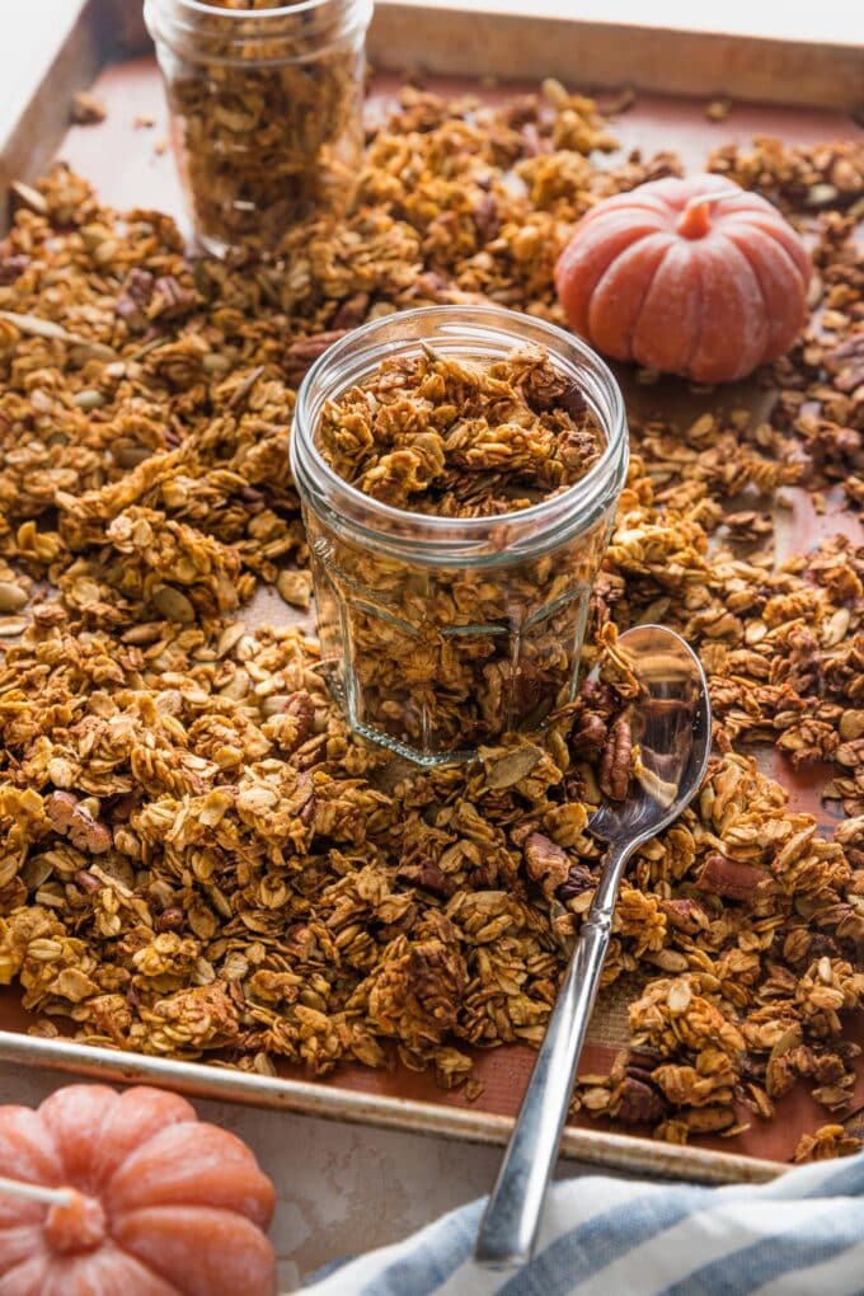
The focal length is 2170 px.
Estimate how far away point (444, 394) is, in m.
0.545
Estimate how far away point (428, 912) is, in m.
0.529
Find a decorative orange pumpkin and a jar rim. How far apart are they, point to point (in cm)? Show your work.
Decorative orange pumpkin: at (686, 278), depth ≈ 64.9 cm
Jar rim: at (444, 522), depth ≈ 51.0 cm
Offset in the image plane ≈ 11.0 cm
Depth offset = 64.9 − 51.0 = 13.9 cm
Straight-line distance = √(offset in the image plane² + depth offset²) = √(11.0² + 13.9²) = 17.7 cm
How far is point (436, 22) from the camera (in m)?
0.784
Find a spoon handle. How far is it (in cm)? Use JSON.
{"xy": [548, 1092], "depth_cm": 48.2}
